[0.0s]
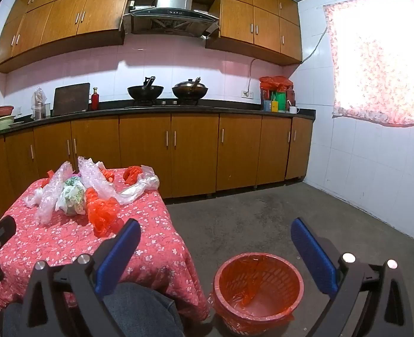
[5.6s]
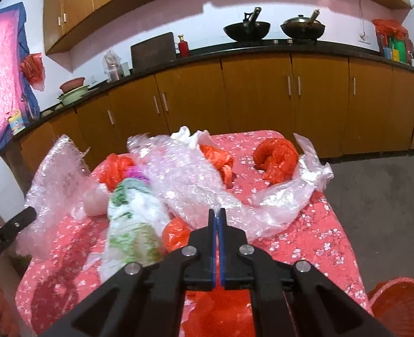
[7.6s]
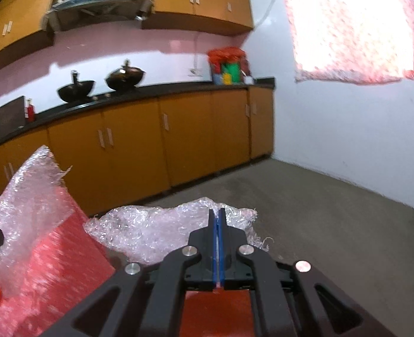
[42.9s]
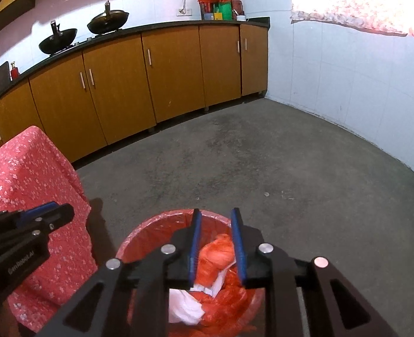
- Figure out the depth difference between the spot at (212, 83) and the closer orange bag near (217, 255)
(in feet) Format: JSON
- {"value_ft": 3.3}
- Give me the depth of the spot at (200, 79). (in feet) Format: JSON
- {"value_ft": 4.2}
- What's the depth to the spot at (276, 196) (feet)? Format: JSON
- {"value_ft": 2.4}
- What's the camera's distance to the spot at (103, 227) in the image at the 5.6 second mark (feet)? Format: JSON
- {"value_ft": 0.9}
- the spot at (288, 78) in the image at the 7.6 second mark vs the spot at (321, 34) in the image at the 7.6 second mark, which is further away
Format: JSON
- {"value": "spot at (288, 78) in the image at the 7.6 second mark"}
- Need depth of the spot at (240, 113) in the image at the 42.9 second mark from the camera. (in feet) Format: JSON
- {"value_ft": 4.8}
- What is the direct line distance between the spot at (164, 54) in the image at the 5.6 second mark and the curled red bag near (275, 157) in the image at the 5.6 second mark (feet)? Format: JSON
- {"value_ft": 4.9}
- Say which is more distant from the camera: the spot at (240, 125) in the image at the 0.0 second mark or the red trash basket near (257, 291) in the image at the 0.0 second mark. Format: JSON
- {"value": "spot at (240, 125) in the image at the 0.0 second mark"}
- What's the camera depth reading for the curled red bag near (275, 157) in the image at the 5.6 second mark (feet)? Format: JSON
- {"value_ft": 0.9}
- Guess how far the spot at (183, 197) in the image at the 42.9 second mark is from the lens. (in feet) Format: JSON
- {"value_ft": 2.6}
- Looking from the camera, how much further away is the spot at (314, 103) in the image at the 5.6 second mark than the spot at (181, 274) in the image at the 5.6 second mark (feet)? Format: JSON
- {"value_ft": 2.7}
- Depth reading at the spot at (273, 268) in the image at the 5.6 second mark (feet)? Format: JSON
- {"value_ft": 0.2}
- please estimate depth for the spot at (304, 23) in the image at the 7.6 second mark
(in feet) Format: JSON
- {"value_ft": 3.6}
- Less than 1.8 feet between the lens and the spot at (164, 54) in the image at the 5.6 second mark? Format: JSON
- {"value": false}
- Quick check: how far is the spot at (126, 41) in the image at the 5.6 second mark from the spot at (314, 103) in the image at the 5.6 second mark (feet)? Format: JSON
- {"value_ft": 5.5}
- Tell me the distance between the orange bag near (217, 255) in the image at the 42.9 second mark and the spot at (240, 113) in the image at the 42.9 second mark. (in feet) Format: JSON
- {"value_ft": 4.3}
